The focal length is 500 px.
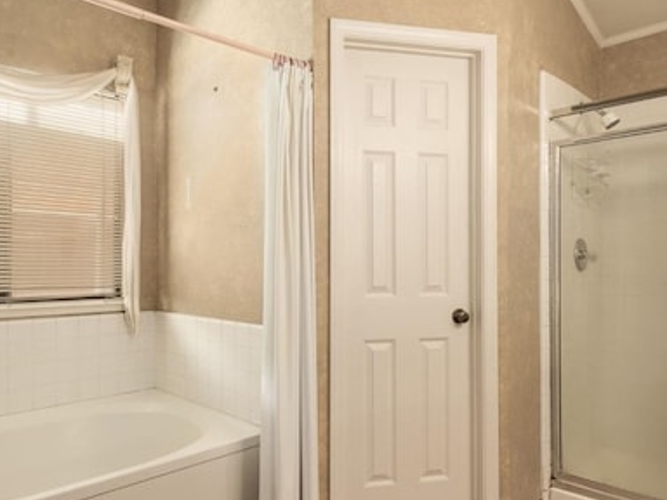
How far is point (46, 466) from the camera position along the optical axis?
225 centimetres

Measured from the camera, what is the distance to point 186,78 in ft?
8.96

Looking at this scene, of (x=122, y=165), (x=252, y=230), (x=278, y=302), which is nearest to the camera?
(x=278, y=302)

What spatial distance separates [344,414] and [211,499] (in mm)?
631

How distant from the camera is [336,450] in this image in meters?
2.04

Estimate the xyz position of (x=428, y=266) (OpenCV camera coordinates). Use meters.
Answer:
(0.41, 0.07, 2.25)

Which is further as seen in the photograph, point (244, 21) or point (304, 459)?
point (244, 21)

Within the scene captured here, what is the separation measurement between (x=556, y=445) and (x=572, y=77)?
2002 mm

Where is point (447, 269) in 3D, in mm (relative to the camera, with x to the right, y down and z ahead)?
(496, 91, 2277)

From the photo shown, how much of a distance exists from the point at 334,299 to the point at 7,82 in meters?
1.83

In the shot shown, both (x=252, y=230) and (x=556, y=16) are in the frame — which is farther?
(x=556, y=16)

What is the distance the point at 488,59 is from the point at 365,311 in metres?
1.21

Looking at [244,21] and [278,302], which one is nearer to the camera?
[278,302]

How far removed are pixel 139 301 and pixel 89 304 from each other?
11.3 inches

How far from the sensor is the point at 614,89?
3449 millimetres

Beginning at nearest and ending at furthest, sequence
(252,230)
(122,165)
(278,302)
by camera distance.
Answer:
(278,302), (252,230), (122,165)

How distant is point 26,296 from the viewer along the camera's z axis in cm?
241

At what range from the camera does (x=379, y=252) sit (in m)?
2.19

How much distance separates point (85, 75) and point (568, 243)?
2638 mm

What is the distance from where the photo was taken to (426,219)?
7.39ft

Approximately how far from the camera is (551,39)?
2746 mm

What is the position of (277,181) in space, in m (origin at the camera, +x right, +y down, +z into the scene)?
(-0.23, -0.27, 1.99)

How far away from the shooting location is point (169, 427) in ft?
7.98
